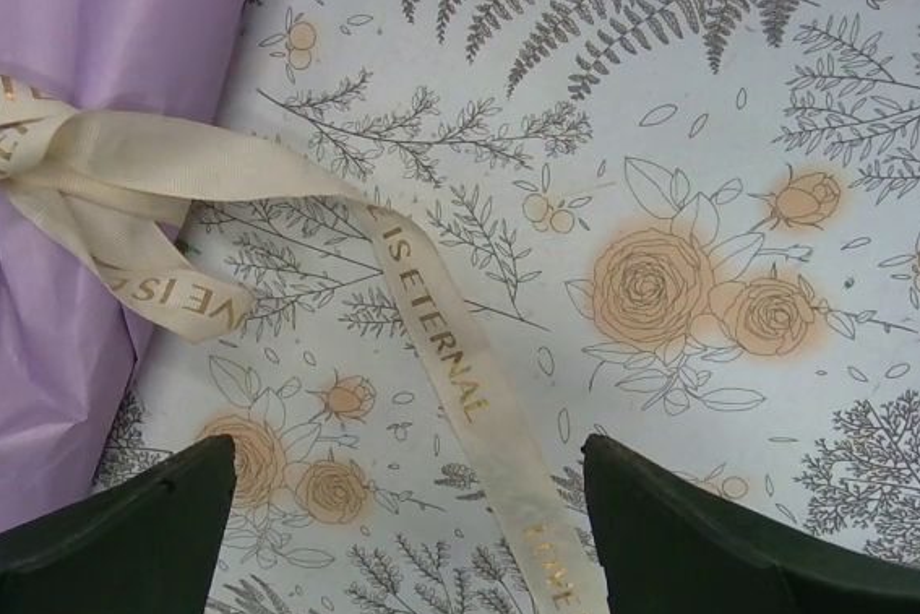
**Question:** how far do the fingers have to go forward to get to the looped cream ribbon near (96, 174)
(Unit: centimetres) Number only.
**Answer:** 8.6

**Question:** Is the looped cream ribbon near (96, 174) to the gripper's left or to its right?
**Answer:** left

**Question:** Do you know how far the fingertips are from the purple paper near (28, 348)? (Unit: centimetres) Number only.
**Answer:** 14.4

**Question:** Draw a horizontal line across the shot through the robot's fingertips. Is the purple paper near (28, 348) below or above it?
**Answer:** above

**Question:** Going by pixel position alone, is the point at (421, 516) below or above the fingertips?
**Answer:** below

